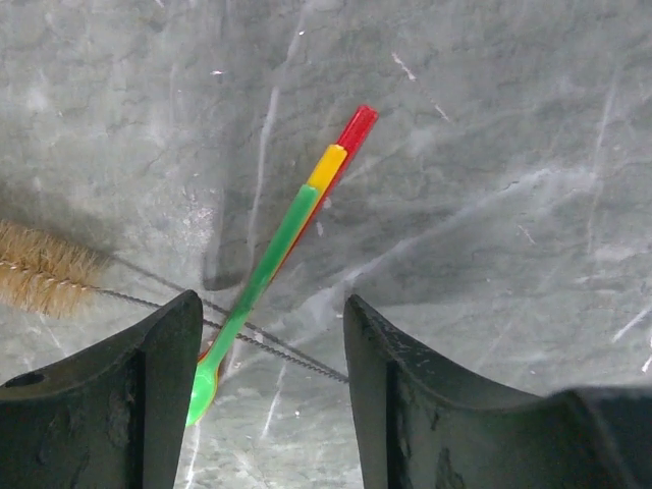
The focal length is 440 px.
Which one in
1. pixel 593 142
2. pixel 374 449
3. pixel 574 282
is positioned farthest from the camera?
pixel 574 282

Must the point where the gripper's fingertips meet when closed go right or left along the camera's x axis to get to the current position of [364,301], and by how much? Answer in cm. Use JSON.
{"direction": "right", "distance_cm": 3.0}

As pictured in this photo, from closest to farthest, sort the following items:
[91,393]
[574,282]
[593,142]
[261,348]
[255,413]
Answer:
[91,393] → [593,142] → [574,282] → [261,348] → [255,413]

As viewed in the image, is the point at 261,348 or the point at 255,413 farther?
the point at 255,413

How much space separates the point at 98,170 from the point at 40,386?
8.4 centimetres

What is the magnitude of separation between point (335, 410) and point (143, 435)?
0.109 meters

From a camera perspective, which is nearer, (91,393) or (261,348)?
(91,393)

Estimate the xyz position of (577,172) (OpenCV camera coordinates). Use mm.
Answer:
(68, -20, 125)

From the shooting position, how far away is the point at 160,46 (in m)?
0.113

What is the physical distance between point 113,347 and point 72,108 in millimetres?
75

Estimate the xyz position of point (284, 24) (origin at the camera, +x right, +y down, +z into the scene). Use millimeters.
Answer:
(-10, -55, 109)

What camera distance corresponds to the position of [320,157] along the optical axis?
0.127m

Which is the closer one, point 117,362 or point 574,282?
point 117,362

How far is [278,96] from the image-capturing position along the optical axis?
0.388 ft

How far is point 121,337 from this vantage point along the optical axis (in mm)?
97

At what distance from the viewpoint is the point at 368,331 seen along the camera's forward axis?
0.106 m

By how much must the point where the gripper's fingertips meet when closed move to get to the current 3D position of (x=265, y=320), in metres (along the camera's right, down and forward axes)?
(-0.004, 0.009, 0.011)

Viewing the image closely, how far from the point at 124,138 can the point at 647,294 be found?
16.8 centimetres

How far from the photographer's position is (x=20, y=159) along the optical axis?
0.430 ft

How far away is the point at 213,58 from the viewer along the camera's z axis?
114 mm

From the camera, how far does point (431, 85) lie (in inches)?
4.54

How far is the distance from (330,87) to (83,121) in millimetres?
73

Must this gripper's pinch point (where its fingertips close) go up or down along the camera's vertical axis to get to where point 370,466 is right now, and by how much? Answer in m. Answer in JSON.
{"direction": "down", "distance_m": 0.032}

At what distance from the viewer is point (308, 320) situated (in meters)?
0.158

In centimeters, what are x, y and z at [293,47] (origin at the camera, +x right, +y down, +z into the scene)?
(-0.8, -5.0, 11.2)

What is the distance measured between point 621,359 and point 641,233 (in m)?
0.051

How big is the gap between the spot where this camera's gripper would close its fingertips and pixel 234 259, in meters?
0.018
